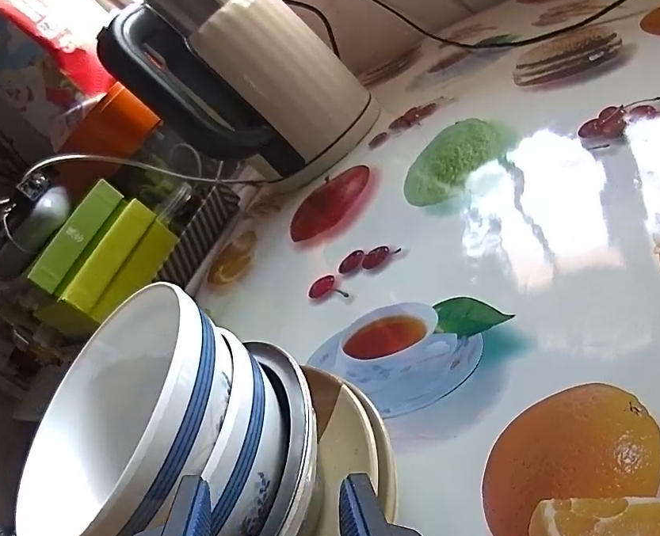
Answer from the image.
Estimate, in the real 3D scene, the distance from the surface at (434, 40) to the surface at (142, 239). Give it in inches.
Approx. 16.3 inches.

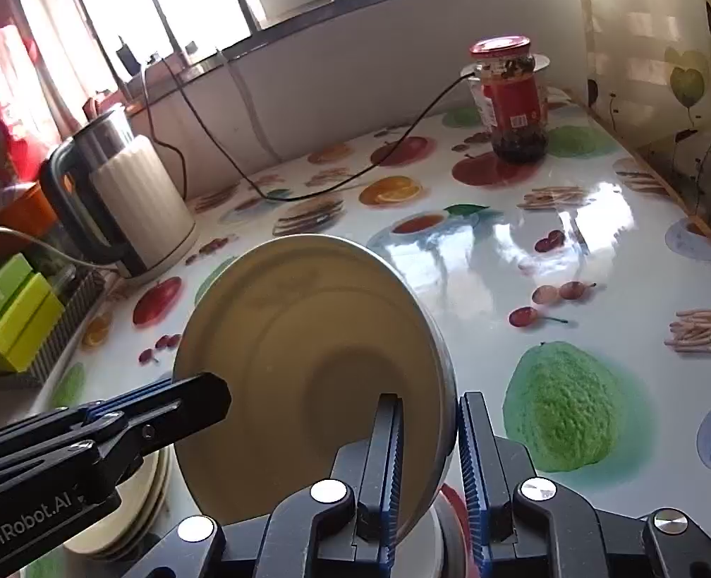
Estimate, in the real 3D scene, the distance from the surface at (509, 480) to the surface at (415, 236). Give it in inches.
Approx. 13.5 inches.

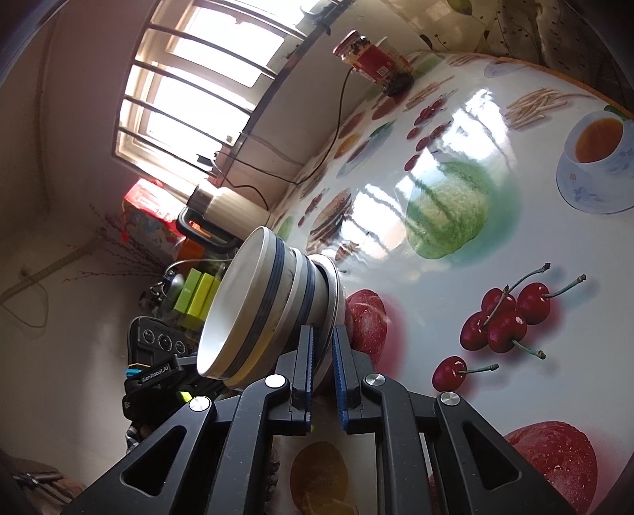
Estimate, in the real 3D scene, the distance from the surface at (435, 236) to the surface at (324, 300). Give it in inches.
Approx. 3.3 inches.

